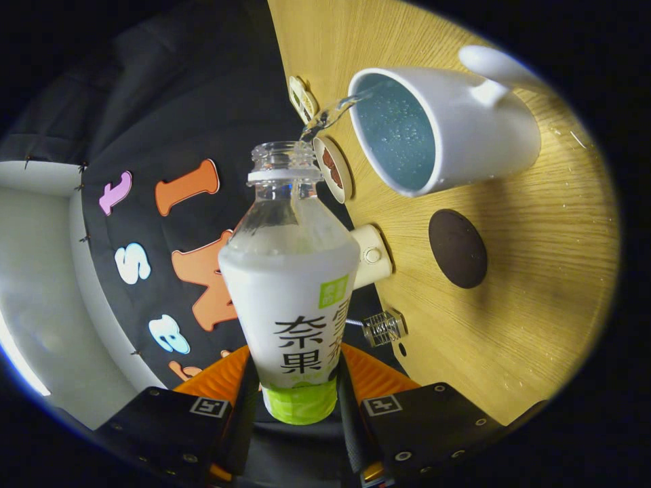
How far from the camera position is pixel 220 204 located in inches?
25.70

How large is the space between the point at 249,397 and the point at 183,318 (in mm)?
827

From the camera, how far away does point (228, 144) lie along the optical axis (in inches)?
25.22

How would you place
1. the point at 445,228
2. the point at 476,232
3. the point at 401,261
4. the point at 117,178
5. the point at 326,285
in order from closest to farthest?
1. the point at 326,285
2. the point at 476,232
3. the point at 445,228
4. the point at 401,261
5. the point at 117,178

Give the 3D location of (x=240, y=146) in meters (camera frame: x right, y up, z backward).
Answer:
(-0.274, 0.382, -0.643)

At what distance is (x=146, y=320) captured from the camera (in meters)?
0.693

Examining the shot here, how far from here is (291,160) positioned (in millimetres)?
81

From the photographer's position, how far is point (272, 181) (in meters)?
0.080

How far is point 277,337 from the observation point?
8.3cm

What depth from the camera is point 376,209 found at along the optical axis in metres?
0.434

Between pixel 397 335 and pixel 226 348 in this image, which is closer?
pixel 397 335

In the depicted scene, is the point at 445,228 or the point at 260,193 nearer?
the point at 260,193

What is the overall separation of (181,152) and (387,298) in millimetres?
906

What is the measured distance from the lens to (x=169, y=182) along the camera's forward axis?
641 millimetres

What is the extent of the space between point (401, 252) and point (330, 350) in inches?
13.08

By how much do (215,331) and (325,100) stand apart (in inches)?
35.31

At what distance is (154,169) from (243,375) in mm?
929

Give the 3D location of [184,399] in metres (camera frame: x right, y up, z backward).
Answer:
(-0.056, -0.075, -0.055)

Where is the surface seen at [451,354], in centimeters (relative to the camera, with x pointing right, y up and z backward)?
(24.3, -22.8, -31.4)

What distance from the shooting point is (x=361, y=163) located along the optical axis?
391 mm

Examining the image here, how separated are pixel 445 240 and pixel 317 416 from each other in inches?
9.74

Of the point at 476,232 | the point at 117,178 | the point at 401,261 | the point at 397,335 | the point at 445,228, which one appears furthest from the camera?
the point at 117,178
